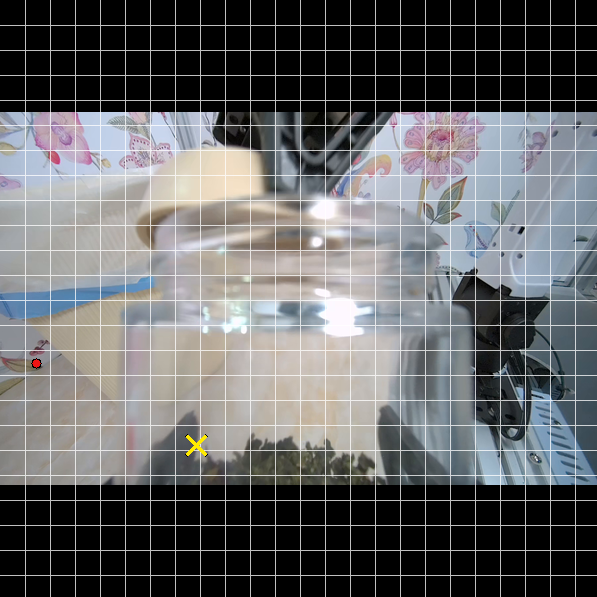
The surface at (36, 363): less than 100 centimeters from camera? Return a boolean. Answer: true
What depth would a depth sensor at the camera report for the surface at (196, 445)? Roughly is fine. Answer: approximately 8 centimeters
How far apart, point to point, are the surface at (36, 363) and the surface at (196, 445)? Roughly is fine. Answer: approximately 62 centimeters
